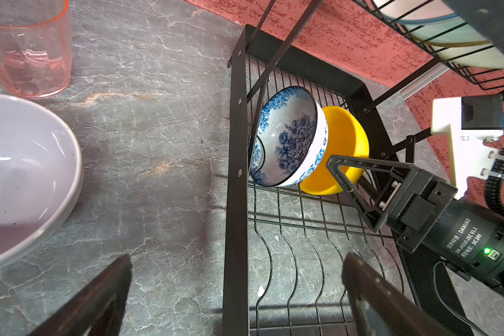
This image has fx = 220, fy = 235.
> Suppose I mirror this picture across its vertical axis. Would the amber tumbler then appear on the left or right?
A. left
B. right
B
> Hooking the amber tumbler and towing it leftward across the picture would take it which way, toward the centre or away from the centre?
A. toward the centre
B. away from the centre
B
